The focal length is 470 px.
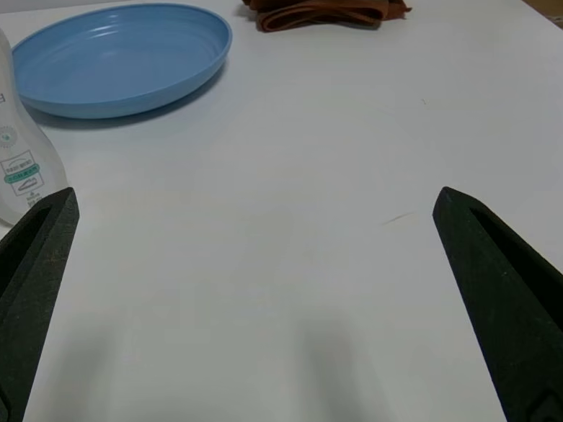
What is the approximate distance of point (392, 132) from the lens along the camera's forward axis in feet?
1.11

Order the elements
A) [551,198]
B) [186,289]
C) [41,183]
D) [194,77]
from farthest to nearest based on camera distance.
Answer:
[194,77] → [551,198] → [41,183] → [186,289]

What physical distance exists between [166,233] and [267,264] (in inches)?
2.47

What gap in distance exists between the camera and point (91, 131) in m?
0.35

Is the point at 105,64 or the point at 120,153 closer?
the point at 120,153

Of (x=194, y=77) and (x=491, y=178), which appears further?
(x=194, y=77)

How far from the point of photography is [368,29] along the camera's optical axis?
47.6 centimetres

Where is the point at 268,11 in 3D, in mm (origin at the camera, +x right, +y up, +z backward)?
(-15, 206, -489)

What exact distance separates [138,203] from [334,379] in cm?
15.9

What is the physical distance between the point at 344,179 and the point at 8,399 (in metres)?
0.25

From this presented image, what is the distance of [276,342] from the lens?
21.3 centimetres

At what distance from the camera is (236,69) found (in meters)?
0.42

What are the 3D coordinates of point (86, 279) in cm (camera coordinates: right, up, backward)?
(-10.4, -3.7, -23.7)

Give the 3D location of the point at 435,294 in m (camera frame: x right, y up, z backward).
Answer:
(0.073, -0.040, -0.235)

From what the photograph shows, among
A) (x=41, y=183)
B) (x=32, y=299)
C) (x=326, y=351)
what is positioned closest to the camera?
(x=32, y=299)

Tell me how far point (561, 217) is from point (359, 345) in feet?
0.47

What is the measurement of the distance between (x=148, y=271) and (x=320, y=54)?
28.0cm

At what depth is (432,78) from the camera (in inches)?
15.64

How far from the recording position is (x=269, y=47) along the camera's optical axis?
45.3cm

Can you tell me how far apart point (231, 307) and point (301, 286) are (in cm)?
3.7

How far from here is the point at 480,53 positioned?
1.405ft

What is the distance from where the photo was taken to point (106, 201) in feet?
0.94

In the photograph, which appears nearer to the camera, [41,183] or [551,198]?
[41,183]
